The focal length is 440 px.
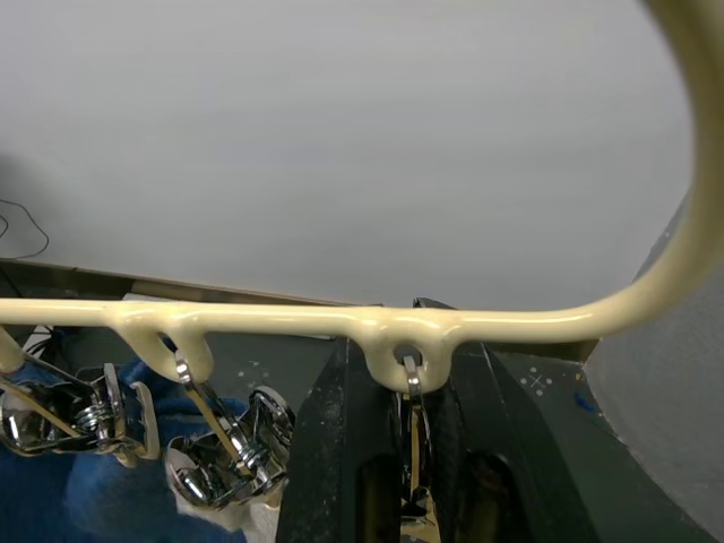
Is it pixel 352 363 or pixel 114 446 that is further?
pixel 114 446

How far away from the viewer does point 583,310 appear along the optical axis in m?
0.07

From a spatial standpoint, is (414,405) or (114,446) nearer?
(414,405)

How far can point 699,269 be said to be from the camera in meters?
0.07

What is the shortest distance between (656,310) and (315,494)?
0.06 m

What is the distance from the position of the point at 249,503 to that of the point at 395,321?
2.64 inches

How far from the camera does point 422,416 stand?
73mm

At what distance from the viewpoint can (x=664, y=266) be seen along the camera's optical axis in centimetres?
6.7

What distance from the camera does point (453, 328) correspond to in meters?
0.07

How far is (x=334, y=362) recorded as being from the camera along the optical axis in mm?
76

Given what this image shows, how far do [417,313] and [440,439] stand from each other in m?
0.02

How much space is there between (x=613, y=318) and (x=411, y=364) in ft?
0.11

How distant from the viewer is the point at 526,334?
0.07 meters

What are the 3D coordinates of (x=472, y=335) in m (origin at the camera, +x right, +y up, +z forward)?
(0.017, -0.010, 0.070)

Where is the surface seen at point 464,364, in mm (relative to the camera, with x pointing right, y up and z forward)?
(17, -16, 73)

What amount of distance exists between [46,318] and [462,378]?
0.07 metres

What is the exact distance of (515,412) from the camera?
6.7 centimetres

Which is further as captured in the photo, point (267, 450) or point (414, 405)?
point (267, 450)

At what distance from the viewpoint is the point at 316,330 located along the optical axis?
0.07 metres

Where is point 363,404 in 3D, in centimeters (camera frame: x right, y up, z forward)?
(0.0, -2.1, 6.8)
